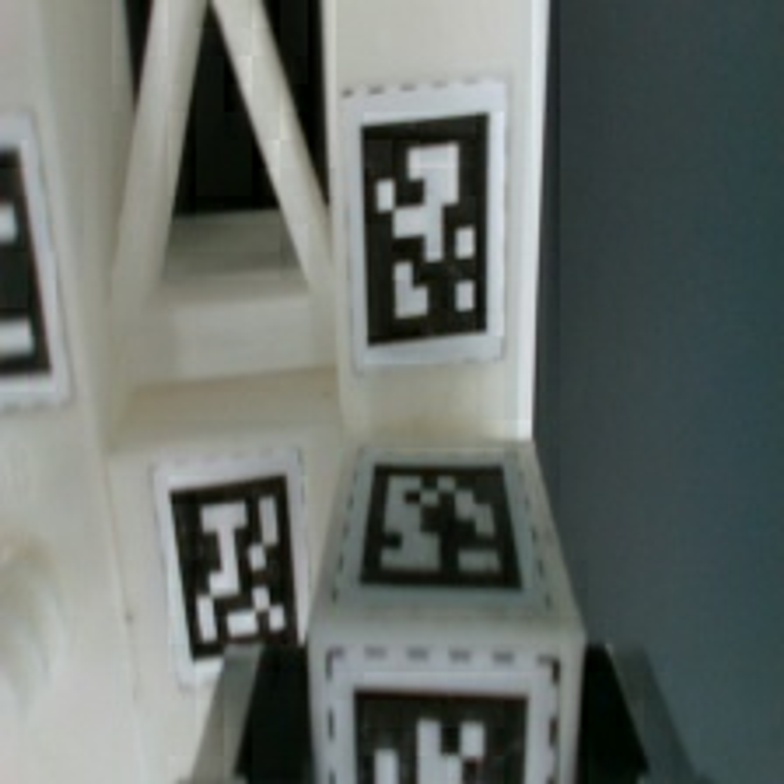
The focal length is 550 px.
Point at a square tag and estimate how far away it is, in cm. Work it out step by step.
Position in the image: (425, 166)
Endpoints: (351, 226), (502, 221)
Span in pixels = sqrt((502 - 351)**2 + (226 - 221)**2) = 151 px
Actual span ~ 2.5 cm
Distance from the camera = focal length * actual span / span in pixels = 550 * 2.5 / 151 = 9.1 cm
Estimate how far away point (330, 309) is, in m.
0.101
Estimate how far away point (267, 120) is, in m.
0.095
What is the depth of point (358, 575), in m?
0.070
